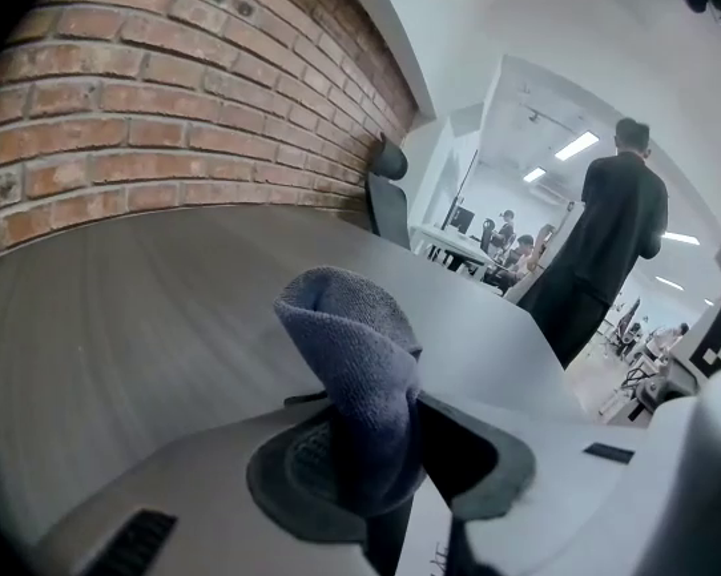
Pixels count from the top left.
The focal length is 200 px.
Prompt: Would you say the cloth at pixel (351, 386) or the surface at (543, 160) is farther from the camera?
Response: It's the surface at (543, 160).

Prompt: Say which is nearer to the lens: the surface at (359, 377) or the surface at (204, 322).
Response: Going with the surface at (359, 377).

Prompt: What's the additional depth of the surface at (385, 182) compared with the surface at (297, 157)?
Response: 0.318 m behind.

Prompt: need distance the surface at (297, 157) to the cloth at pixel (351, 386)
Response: About 0.664 m.

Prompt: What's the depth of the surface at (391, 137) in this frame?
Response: 0.907 m.

